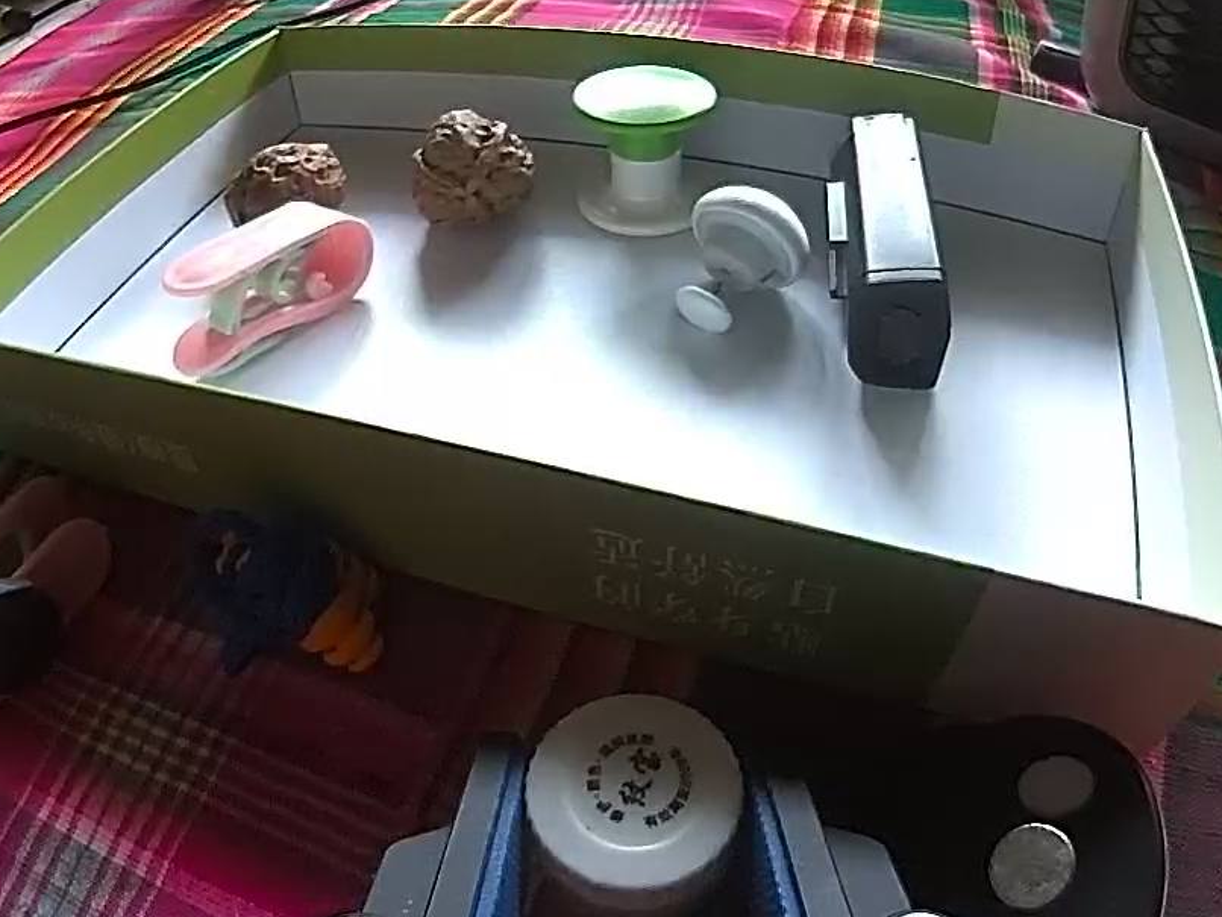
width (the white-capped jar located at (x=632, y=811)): 0.027 m.
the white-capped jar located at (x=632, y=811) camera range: 0.106 m.
